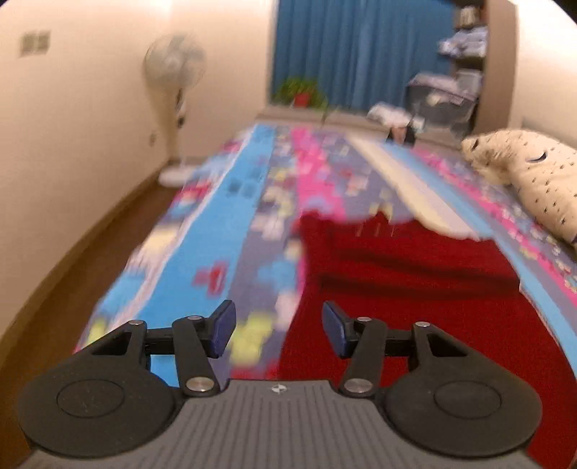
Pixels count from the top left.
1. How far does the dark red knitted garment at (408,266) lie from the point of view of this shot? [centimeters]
Estimated at 43.3 cm.
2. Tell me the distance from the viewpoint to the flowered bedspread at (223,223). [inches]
20.8 in, roughly.
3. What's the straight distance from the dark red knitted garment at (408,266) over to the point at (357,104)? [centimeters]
They're about 239.4 cm apart.
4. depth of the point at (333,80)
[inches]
The depth is 87.4 in.
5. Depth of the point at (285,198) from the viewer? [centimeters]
Roughly 66.5 cm from the viewpoint.
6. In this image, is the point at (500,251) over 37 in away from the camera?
No
